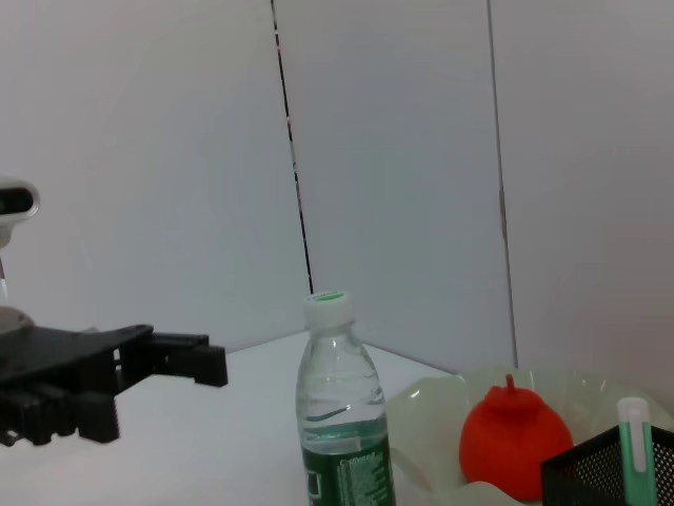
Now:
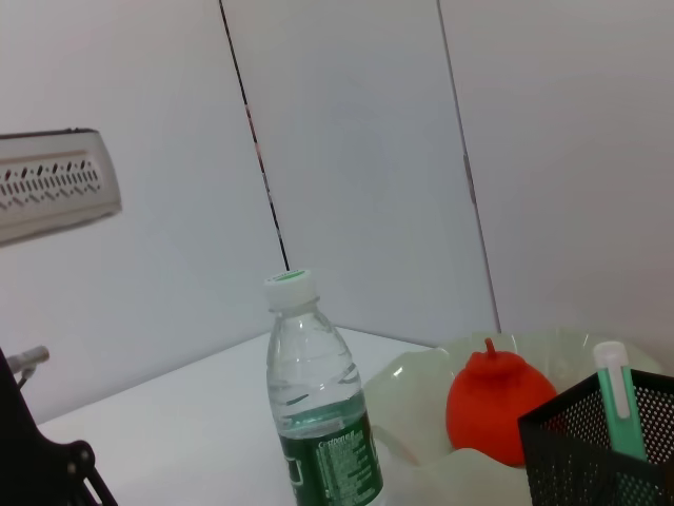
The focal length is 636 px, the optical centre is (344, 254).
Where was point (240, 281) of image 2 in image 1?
[264, 286]
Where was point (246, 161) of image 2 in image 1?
[283, 170]
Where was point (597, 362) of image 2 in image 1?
[620, 415]
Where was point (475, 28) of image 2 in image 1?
[525, 72]
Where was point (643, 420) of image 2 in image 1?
[658, 475]
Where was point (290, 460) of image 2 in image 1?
[310, 473]
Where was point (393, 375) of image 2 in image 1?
[410, 397]
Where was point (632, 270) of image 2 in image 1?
[656, 323]
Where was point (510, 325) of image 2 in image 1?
[528, 360]
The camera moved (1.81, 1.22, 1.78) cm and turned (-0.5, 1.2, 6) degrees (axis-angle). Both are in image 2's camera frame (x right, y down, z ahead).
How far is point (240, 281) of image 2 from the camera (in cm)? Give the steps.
In image 1: (264, 286)
Lens distortion: small
Without the rotation = (264, 286) rotated by (0.5, -1.2, -6) degrees = (254, 289)
Shift in x = 254 - 240 = 14 px
Pixels from centre = 254 - 344 = -90 px
Depth = (focal length · move right - pixels from centre · move ahead) / shift = (636 · 1.81 - (-90) · 1.78) / 14 = (1151.16 - (-160.2)) / 14 = 1311.36 / 14 = 93.7 cm
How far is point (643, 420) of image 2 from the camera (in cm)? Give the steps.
In image 1: (658, 475)
Lens distortion: small
Without the rotation = (658, 475) rotated by (0.5, -1.2, -6) degrees = (661, 434)
Shift in x = 661 - 643 = 18 px
Pixels from centre = 661 - 344 = 317 px
Depth = (focal length · move right - pixels from centre · move ahead) / shift = (636 · 1.81 - 317 · 1.78) / 18 = (1151.16 - 564.26) / 18 = 586.9 / 18 = 32.6 cm
